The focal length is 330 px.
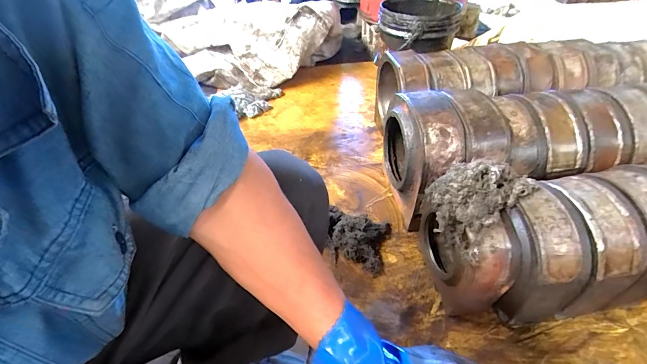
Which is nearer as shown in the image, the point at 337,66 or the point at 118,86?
the point at 118,86

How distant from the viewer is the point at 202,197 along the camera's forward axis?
259mm

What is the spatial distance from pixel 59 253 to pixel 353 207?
794 mm

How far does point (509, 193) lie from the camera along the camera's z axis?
0.610 m

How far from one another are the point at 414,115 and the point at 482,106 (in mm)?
159

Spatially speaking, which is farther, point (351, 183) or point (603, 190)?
point (351, 183)

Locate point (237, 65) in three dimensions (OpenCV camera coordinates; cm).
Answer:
(-39.5, -53.4, 149.8)

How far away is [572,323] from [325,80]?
1281 mm

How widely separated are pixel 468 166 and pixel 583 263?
26.1 cm

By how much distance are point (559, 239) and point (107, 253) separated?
0.665 metres

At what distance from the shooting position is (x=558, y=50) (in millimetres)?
1037

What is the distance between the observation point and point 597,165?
0.798m

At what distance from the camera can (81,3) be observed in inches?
8.05

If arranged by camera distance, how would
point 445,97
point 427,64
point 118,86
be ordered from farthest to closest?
point 427,64 > point 445,97 > point 118,86

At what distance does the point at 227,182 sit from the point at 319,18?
50.44 inches

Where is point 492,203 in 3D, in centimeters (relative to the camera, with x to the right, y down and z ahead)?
(30.4, 3.9, 58.7)

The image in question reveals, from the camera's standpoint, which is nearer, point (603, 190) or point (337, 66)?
point (603, 190)

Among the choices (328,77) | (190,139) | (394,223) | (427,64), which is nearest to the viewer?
(190,139)

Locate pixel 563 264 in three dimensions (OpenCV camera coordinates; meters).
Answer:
(0.421, 0.144, 0.571)

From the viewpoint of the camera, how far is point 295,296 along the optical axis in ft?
0.985

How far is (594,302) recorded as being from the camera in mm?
643

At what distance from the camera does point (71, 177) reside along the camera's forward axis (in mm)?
222

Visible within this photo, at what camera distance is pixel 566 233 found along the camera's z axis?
575mm
